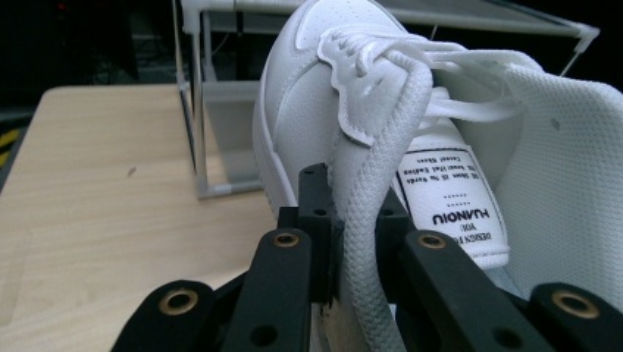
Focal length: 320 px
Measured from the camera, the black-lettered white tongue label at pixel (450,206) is eleven centimetres away.
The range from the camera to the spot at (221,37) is two hundred one centimetres.
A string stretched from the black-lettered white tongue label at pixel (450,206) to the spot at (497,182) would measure three centimetres.
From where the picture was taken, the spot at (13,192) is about thirty-one centimetres away.
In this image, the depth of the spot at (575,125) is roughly nine centimetres.
